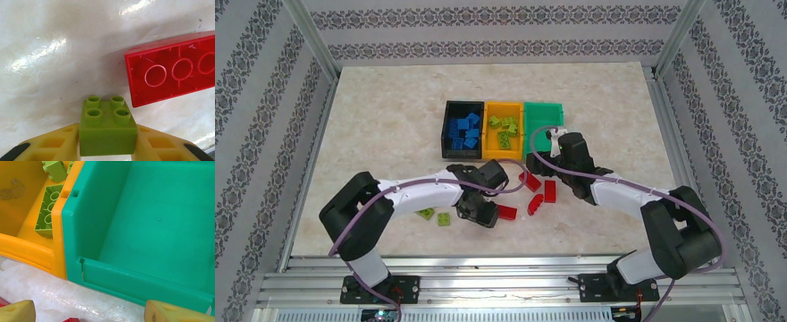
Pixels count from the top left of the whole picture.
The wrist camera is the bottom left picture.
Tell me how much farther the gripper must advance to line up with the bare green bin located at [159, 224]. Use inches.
About 3.9in along the axis.

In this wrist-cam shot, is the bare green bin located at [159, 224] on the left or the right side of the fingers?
From what I can see, right.

